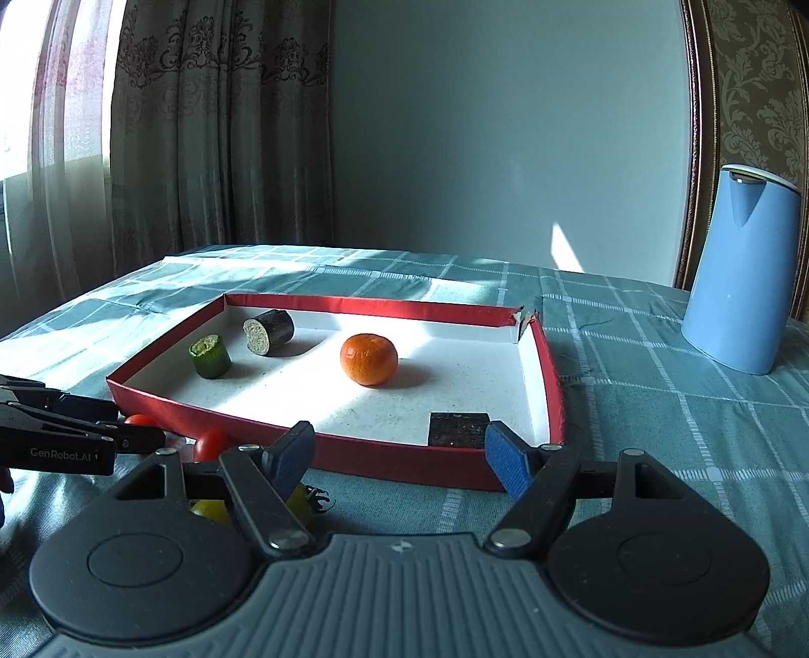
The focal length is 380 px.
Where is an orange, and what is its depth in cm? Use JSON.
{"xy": [369, 359], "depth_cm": 27.3}
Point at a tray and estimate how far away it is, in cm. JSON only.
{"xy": [464, 359], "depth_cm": 32.4}
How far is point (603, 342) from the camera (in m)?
0.36
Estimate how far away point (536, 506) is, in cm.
6.5
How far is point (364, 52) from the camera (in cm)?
108.5
